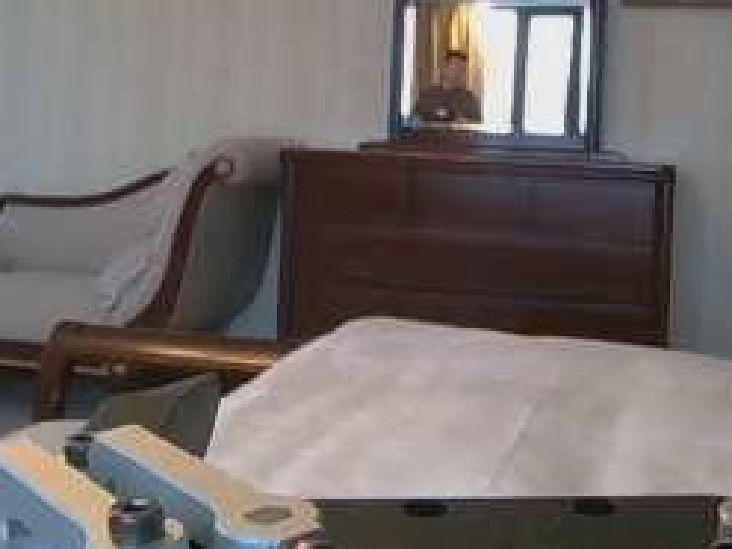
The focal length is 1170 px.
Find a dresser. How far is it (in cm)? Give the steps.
Location: (547, 246)
Edges: (285, 242), (668, 248)
Span in the image = sqrt((668 - 285)^2 + (248 - 242)^2) = 383 px
Real span: about 109.6 cm
Distance from the camera = focal length * real span / span in the image = 1170 * 109.6 / 383 = 334.8 cm
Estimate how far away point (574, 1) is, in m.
3.661
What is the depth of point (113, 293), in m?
3.331
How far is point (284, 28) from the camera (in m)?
3.856
